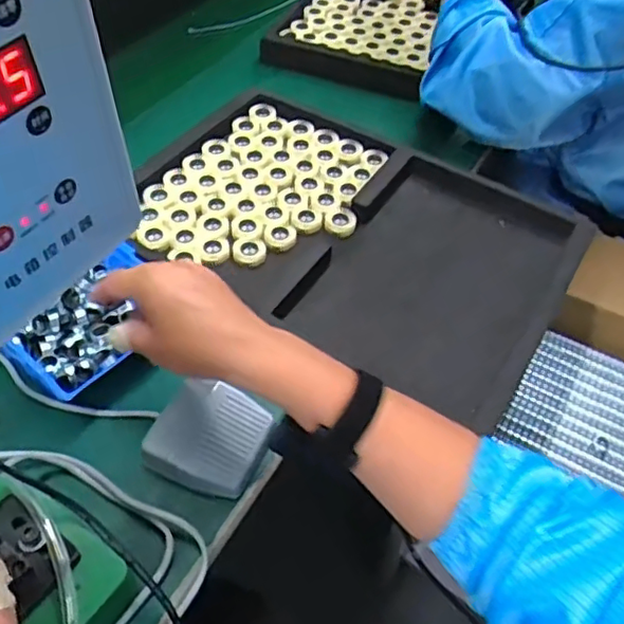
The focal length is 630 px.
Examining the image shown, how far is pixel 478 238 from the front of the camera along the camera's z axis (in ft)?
2.102

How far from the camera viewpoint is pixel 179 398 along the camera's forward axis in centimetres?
49.7

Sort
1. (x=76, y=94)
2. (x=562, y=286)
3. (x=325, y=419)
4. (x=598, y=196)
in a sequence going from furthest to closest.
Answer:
(x=598, y=196)
(x=562, y=286)
(x=325, y=419)
(x=76, y=94)

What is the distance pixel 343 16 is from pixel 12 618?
0.870m

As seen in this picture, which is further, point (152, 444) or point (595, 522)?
point (152, 444)

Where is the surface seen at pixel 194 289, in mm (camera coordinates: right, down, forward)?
(-76, -15, 408)

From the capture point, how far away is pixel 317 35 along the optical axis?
35.23 inches

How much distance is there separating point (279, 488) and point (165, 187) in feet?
2.679

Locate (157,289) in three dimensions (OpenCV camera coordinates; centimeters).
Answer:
(-9.8, -1.4, 39.9)

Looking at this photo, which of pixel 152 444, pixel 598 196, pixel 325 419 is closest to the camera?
pixel 325 419

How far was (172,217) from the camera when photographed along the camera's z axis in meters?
0.641

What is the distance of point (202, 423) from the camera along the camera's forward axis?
1.611 ft

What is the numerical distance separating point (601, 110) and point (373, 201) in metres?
0.326

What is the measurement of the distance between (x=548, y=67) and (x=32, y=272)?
0.592m

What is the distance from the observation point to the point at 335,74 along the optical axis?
838mm

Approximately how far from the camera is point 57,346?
53.2cm

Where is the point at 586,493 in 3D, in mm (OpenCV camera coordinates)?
(162, 107, 371)

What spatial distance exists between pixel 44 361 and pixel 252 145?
1.129 feet

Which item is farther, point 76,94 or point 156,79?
point 156,79

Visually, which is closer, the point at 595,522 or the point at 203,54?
the point at 595,522

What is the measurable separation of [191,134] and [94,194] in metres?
0.515

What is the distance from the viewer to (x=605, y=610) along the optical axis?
308mm

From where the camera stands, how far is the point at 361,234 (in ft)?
2.165
